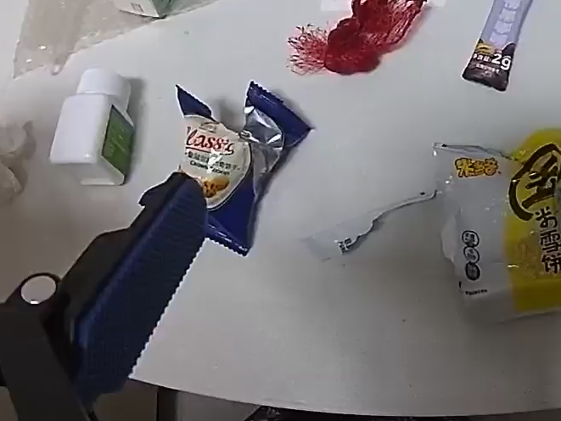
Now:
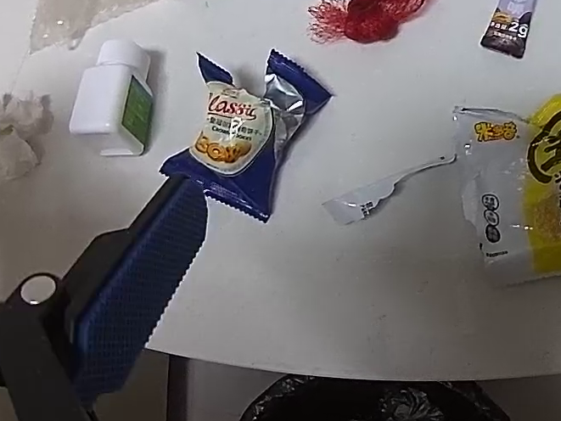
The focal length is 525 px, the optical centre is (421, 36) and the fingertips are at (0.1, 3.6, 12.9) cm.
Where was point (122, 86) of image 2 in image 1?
[102, 116]
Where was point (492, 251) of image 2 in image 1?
[472, 289]
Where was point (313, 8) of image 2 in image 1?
[293, 39]
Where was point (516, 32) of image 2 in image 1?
[499, 64]
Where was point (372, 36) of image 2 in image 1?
[352, 67]
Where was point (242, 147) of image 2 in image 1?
[220, 181]
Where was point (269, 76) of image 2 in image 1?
[248, 109]
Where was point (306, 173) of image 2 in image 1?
[285, 208]
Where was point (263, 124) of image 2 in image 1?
[241, 159]
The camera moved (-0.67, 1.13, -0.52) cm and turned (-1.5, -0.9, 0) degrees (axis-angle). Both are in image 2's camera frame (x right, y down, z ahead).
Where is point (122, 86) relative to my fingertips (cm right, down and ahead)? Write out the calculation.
Same point in image 1: (102, 116)
Lens distortion: too large to triangulate
Depth by eye ≈ 28.1 cm
Right of the camera ≈ -18.2 cm
Down from the camera ≈ 3.0 cm
Offset = (right, down, depth) - fingertips = (-18.2, 3.0, 28.1) - (0.1, 3.6, 12.9) = (-18.3, -0.6, 15.2) cm
Would closing now pinch that exact spot? no
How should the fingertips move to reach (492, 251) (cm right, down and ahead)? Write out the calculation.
Same point in image 1: (472, 289)
Lens distortion: too large to triangulate
Depth by eye ≈ 24.7 cm
Right of the camera ≈ 3.6 cm
Down from the camera ≈ 10.8 cm
Offset = (right, down, depth) - fingertips = (3.6, 10.8, 24.7) - (0.1, 3.6, 12.9) = (3.5, 7.2, 11.8) cm
Would closing now pinch that exact spot? no
